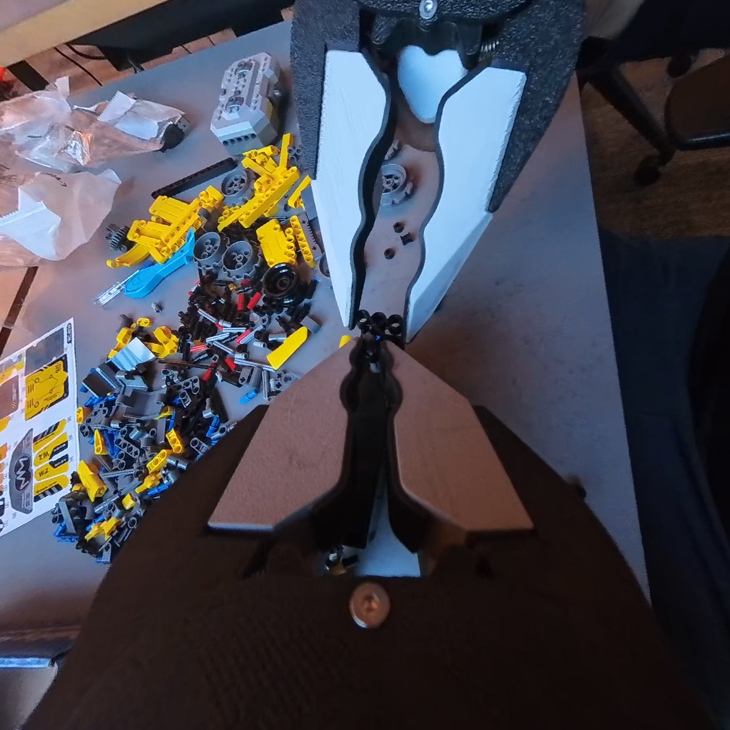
**Which object lies further away from the lens, the spot at pixel column 536, row 29 or the spot at pixel column 260, row 32?
a: the spot at pixel column 536, row 29
b: the spot at pixel column 260, row 32**
b

**quick check: the spot at pixel column 106, row 443 or the spot at pixel column 541, row 17 closer to cam?
a: the spot at pixel column 541, row 17
b: the spot at pixel column 106, row 443**
a

**I need the depth offset of the spot at pixel column 171, row 304 relative to the spot at pixel column 379, row 23, please.
a: 31.6 cm
b: 20.7 cm**
b

